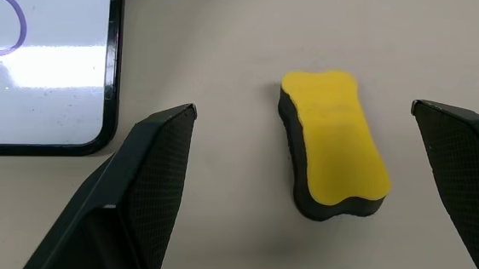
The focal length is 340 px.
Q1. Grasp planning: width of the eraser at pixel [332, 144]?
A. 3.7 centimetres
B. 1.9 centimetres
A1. A.

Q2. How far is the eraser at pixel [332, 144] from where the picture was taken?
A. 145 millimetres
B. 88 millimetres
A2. A.

